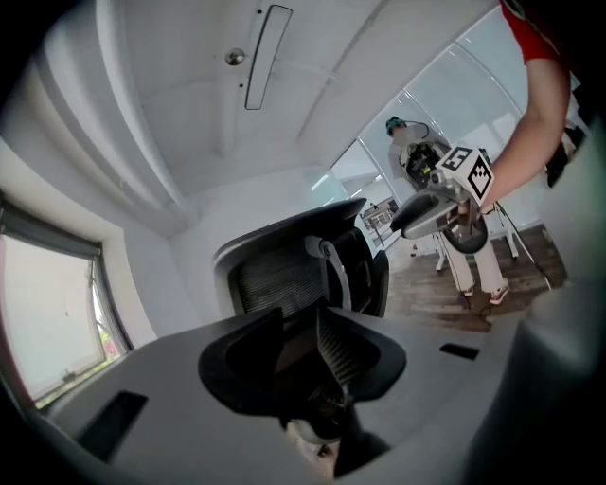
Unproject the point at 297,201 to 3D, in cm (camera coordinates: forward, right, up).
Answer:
(258.6, -8.9, 75.3)

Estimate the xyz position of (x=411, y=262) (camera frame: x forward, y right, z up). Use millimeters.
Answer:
(2053, 1827, -353)

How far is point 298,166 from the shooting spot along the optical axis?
2798mm

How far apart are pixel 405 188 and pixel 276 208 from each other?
2.182 meters

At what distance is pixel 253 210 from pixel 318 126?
7.390 ft

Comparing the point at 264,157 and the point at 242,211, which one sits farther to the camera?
the point at 264,157

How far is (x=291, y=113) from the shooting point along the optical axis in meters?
2.279

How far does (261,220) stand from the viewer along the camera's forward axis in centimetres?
227.5

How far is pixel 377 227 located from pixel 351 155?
1736 millimetres

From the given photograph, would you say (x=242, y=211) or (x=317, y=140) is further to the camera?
(x=317, y=140)

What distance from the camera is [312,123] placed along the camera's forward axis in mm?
2560

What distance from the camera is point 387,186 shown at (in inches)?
84.44

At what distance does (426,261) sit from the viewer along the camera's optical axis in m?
1.781

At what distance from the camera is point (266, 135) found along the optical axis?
256.1cm

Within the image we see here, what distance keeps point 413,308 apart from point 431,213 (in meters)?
1.514

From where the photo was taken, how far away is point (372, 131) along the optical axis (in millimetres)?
1965

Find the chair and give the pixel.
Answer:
[285,274]

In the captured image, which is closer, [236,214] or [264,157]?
[236,214]
